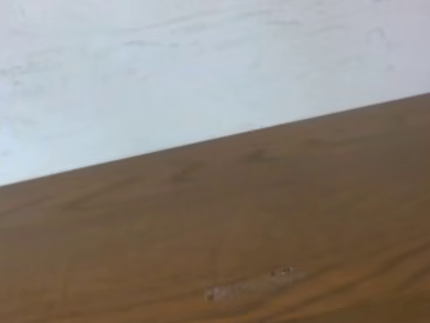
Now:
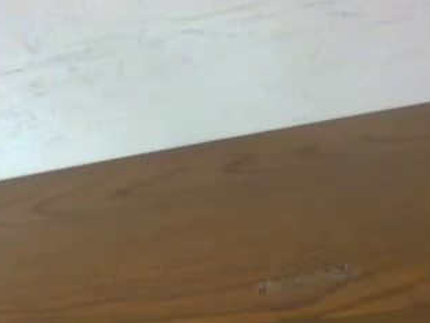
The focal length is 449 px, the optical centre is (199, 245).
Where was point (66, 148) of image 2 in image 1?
[14, 163]
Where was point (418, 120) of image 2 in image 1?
[358, 123]
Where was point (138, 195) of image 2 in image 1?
[88, 207]
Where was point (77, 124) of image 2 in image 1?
[24, 138]
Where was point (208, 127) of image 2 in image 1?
[157, 137]
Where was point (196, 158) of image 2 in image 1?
[146, 167]
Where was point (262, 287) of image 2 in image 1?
[211, 294]
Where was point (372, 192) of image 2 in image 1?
[316, 195]
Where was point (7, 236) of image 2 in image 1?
out of view
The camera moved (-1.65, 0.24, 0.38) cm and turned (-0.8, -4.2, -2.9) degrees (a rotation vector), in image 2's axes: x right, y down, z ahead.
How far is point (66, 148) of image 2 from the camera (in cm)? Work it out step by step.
Match in image 1: (14, 163)
Lens distortion: small
With the camera's turn undone = (14, 163) rotated by (0.8, 4.2, 2.9) degrees = (55, 151)
Parallax in x = 55 - 66 = -11 px
Pixels from centre = 55 - 199 = -144 px
Depth = (focal length * move right - pixels from centre * move ahead) / parallax = (449 * (-1.65) - (-144) * 0.38) / (-11) = (-740.85 - (-54.72)) / (-11) = -686.13 / (-11) = 62.4 cm
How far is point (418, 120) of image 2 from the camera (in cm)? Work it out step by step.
Match in image 1: (358, 123)
Lens distortion: small
With the camera's turn undone = (358, 123) rotated by (0.8, 4.2, 2.9) degrees = (403, 122)
Parallax in x = 403 - 418 = -15 px
Pixels from centre = 403 - 199 = 204 px
Depth = (focal length * move right - pixels from centre * move ahead) / parallax = (449 * (-1.65) - 204 * 0.38) / (-15) = (-740.85 - 77.52) / (-15) = -818.37 / (-15) = 54.6 cm
